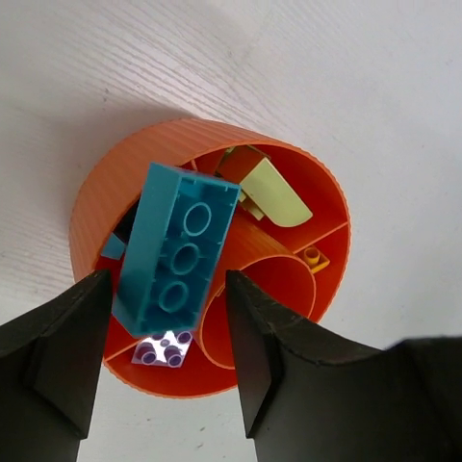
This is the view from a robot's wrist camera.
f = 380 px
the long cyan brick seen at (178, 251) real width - 34 millimeters
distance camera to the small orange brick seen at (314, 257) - 221 millimeters
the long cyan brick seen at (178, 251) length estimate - 61 millimeters
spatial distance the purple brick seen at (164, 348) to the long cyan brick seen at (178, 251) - 104 millimeters
